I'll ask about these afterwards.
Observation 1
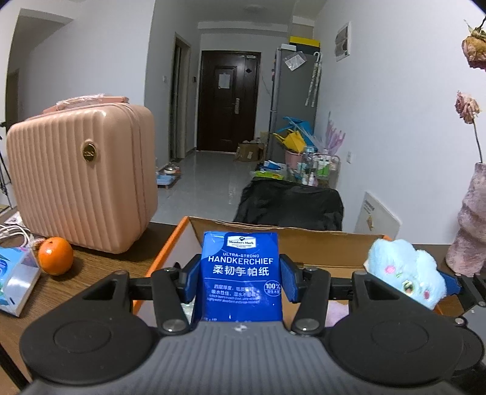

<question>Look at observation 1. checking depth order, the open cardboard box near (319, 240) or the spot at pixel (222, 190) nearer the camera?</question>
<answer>the open cardboard box near (319, 240)</answer>
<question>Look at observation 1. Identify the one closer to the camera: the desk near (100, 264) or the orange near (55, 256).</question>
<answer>the orange</answer>
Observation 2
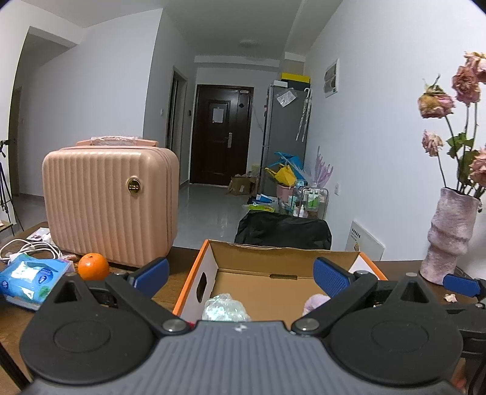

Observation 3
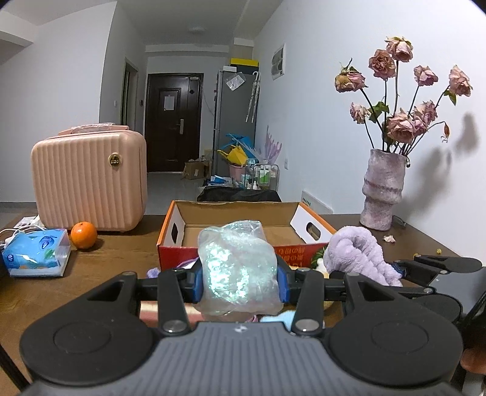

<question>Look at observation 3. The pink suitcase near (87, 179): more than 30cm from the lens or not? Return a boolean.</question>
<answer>true</answer>
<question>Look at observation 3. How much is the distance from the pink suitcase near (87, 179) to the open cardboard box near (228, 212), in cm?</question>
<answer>35.1cm</answer>
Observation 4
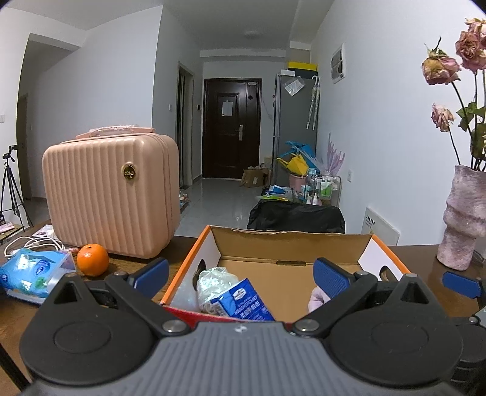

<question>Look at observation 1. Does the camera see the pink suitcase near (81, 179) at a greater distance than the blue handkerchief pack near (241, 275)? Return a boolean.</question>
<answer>true</answer>
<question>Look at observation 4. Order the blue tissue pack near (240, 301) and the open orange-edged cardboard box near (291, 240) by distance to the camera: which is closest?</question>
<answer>the blue tissue pack</answer>
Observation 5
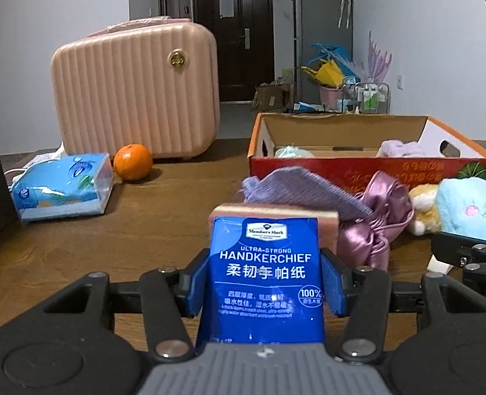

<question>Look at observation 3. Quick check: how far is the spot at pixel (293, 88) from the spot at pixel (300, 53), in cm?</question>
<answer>33.1cm</answer>
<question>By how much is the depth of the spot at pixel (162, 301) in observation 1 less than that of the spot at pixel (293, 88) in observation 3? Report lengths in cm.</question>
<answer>168.6cm</answer>
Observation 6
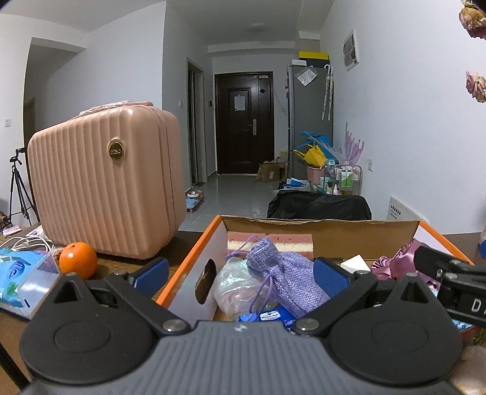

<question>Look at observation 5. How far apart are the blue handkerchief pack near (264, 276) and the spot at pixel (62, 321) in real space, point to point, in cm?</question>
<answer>8.7cm</answer>
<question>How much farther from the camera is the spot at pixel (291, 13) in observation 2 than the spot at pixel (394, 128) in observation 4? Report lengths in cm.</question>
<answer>101.0cm</answer>
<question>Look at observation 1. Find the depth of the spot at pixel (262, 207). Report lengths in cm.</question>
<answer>109.8cm</answer>
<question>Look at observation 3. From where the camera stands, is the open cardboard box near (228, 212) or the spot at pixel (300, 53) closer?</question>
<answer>the open cardboard box near (228, 212)</answer>
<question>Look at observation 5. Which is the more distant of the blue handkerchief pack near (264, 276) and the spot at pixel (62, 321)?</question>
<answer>the blue handkerchief pack near (264, 276)</answer>
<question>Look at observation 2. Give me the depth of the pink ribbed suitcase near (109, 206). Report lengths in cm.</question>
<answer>36.8cm</answer>
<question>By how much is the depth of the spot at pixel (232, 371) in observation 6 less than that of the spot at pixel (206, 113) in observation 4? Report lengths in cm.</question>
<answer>437.3cm</answer>
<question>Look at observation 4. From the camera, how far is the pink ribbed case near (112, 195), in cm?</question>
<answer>36.1cm</answer>
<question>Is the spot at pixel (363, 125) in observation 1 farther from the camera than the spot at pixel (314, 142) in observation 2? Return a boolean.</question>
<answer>false</answer>
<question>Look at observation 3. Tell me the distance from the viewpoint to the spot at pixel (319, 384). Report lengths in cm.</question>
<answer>3.6cm</answer>
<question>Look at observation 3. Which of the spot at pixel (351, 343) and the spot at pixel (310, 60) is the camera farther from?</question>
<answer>the spot at pixel (310, 60)</answer>
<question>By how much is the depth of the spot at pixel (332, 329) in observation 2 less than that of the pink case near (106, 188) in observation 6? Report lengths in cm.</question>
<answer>22.8cm</answer>
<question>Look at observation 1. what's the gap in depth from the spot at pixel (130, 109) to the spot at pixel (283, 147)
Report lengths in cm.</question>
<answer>237.1cm</answer>
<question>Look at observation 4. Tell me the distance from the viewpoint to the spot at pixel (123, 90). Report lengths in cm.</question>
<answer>226.6cm</answer>
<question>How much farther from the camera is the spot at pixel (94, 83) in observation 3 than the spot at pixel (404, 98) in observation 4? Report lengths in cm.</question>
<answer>112.8cm</answer>
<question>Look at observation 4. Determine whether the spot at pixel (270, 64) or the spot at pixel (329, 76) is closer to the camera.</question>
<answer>the spot at pixel (329, 76)</answer>
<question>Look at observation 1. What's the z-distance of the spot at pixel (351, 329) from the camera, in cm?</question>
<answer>5.3cm</answer>
